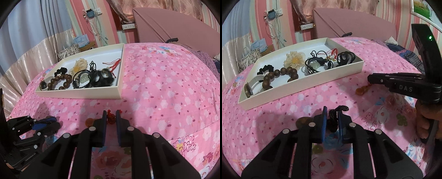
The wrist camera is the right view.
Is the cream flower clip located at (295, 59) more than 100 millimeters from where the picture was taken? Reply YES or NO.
YES
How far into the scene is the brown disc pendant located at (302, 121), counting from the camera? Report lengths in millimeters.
118
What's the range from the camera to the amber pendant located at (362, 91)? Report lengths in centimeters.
16.6
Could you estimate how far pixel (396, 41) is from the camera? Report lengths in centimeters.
142.7
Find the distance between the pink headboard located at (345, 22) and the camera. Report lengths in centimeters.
83.3
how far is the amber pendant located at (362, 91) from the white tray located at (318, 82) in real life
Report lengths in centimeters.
9.2
